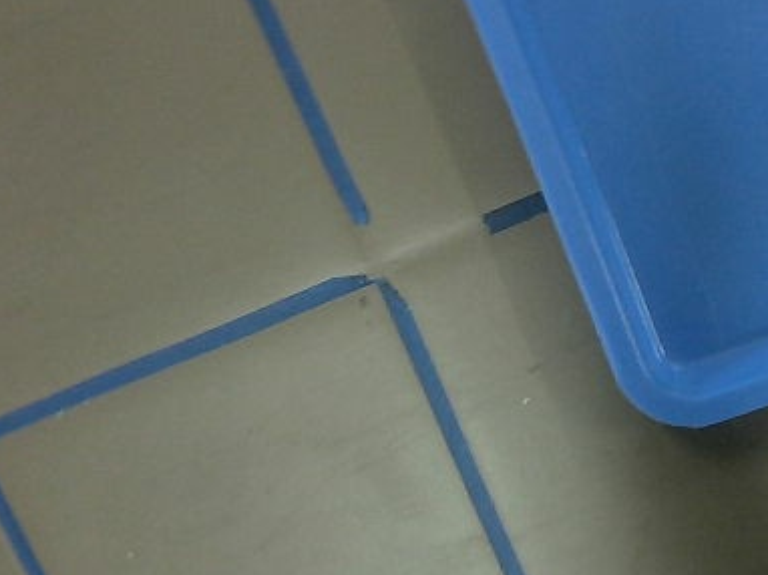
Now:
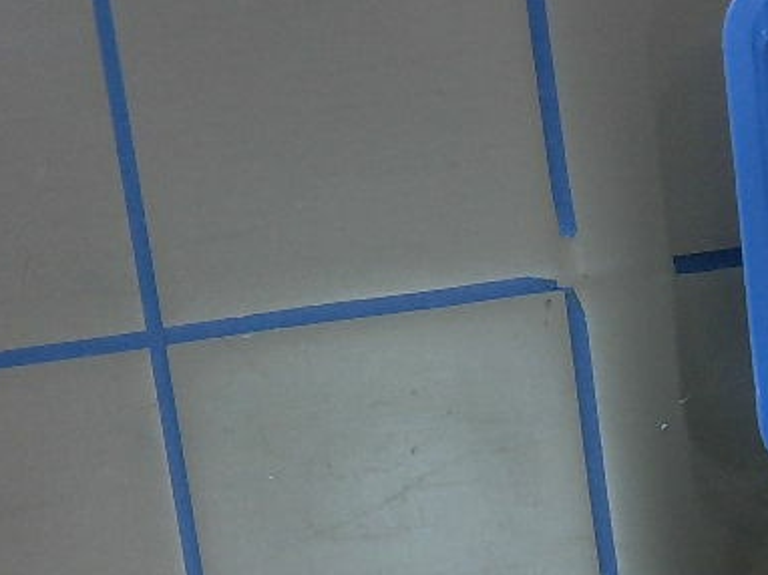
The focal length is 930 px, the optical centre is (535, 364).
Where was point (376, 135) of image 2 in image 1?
[126, 163]
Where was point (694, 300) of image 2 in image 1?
[519, 255]
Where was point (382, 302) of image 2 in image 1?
[188, 343]
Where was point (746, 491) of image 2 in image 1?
[631, 447]
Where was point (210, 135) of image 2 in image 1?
out of view
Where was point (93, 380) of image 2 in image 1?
out of view
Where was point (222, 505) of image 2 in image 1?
out of view
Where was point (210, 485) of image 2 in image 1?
out of view
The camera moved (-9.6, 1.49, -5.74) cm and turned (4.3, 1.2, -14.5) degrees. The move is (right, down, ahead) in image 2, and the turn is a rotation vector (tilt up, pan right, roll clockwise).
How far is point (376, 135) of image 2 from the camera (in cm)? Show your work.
Match in image 1: (126, 163)
Lens distortion: small
With the camera's turn undone = (126, 163) rotated by (-4.3, -1.2, 14.5) degrees = (164, 136)
Disparity in x = 164 − 376 = -212 px
Pixels from centre = 164 − 535 = -371 px
Depth = (focal length × move right − pixels from centre × move ahead) / disparity = (930 × (-9.6) − (-371) × (-5.74)) / (-212) = (-8928 − 2129.54) / (-212) = -11057.54 / (-212) = 52.2 cm
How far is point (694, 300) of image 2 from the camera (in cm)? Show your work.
Match in image 1: (519, 255)
Lens distortion: small
With the camera's turn undone = (519, 255) rotated by (-4.3, -1.2, 14.5) degrees = (519, 322)
Disparity in x = 519 − 694 = -175 px
Pixels from centre = 519 − 535 = -16 px
Depth = (focal length × move right − pixels from centre × move ahead) / disparity = (930 × (-9.6) − (-16) × (-5.74)) / (-175) = (-8928 − 91.84) / (-175) = -9019.84 / (-175) = 51.5 cm
